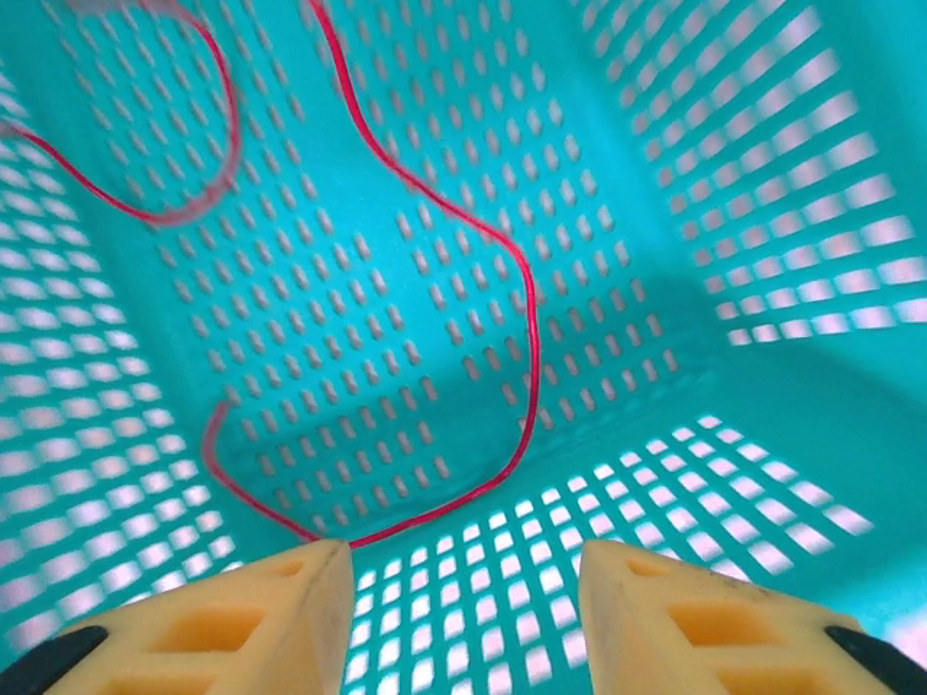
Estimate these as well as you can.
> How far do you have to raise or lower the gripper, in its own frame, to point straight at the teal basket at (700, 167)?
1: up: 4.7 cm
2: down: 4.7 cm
1
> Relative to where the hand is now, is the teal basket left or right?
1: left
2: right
2
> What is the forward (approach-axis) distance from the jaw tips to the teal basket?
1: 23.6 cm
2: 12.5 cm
2
